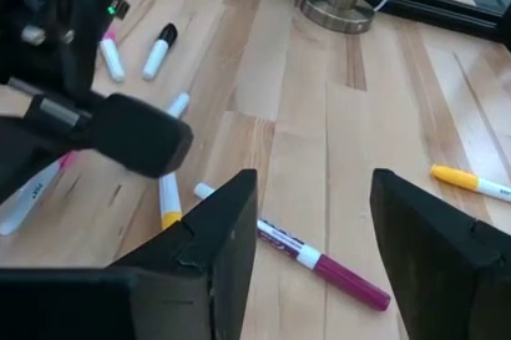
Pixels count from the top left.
Operator: sideways offset the lamp at x=332, y=5 vs gripper
Answer in inches.
Robot: Right 2.1 in
Operator: After going 30 in forward, am I still short of the lamp at x=332, y=5?
Robot: No
Operator: in my own camera frame should I move up or down so I'm pointing straight at the lamp at x=332, y=5
Robot: Up
Operator: How close are the fingertips to the magenta-and-white marker at x=300, y=252, distance-wise? Answer in inches.
Robot: Approx. 5.7 in
